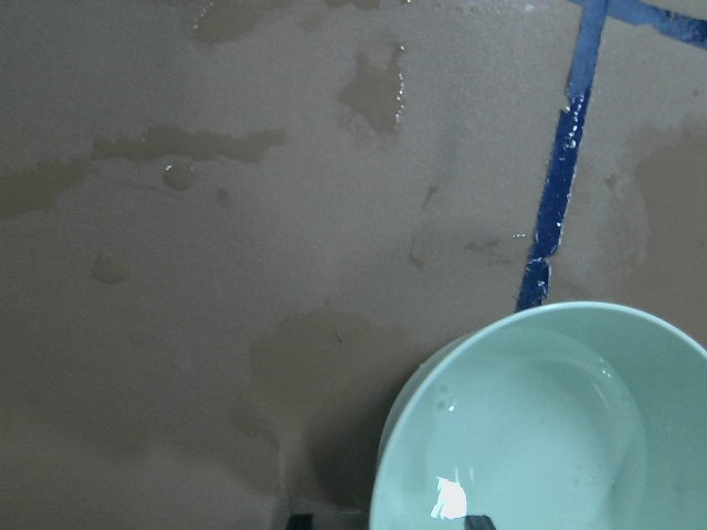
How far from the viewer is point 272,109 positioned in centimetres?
17.2

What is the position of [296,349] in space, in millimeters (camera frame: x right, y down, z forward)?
(-19, 27, 173)

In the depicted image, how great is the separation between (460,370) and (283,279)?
67 millimetres

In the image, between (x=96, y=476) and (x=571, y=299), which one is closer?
(x=96, y=476)

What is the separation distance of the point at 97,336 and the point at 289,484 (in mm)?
79

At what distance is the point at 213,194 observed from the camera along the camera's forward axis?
0.17 m

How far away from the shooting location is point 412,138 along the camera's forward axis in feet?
0.59

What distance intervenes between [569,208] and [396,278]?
70 mm

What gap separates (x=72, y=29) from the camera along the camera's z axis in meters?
0.16

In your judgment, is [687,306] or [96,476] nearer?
[96,476]

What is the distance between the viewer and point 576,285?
0.619ft

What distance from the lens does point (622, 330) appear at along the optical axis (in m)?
0.15

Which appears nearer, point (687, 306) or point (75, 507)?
point (75, 507)

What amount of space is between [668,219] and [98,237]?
203 mm

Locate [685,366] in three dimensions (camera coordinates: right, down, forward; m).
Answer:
(0.099, 0.029, 0.153)

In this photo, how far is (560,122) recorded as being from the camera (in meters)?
0.19

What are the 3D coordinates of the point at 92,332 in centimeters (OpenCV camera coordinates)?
(-8.3, 2.1, 16.3)

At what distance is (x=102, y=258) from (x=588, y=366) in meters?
0.16

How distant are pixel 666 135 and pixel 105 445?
0.23 metres

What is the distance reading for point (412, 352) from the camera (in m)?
0.18

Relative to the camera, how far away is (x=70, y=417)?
16.2 centimetres
